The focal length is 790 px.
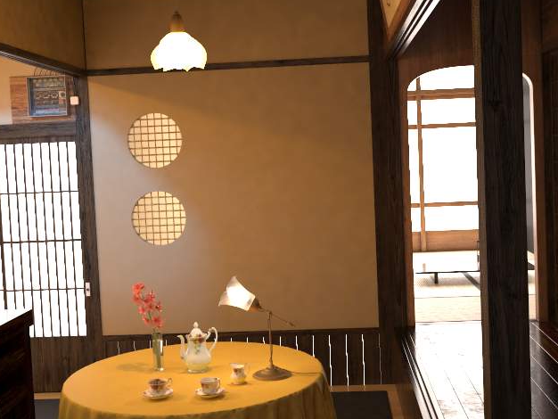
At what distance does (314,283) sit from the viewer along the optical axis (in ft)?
19.8

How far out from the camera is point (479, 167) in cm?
211

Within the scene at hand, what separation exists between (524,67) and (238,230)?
2.45 metres

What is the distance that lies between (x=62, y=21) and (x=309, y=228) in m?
2.33

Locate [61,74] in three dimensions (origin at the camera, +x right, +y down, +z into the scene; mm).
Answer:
(-1657, -1032, 6036)

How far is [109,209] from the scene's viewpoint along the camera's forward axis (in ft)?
20.0

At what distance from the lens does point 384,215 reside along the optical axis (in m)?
5.94

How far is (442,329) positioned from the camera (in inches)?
230

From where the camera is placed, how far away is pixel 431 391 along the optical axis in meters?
4.38

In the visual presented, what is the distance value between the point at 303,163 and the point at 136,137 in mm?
2477

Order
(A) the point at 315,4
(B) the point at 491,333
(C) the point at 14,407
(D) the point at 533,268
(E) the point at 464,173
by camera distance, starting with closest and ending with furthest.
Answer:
(B) the point at 491,333
(C) the point at 14,407
(A) the point at 315,4
(D) the point at 533,268
(E) the point at 464,173

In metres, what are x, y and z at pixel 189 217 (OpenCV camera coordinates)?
(-0.68, 0.06, 6.06)

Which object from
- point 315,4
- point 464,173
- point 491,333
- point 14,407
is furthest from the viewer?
point 464,173

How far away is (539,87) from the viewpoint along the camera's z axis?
580cm

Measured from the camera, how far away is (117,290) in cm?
614

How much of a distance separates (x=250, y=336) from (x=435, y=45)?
2601mm

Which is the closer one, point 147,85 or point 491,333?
point 491,333

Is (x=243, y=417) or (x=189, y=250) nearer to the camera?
(x=243, y=417)

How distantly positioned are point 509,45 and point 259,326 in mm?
4339

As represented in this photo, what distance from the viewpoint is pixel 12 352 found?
4301mm

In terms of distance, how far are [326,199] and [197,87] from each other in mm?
1292

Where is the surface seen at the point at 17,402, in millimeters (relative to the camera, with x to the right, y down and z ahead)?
(-1425, 1051, 4337)

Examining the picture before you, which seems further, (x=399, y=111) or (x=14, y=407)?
(x=399, y=111)
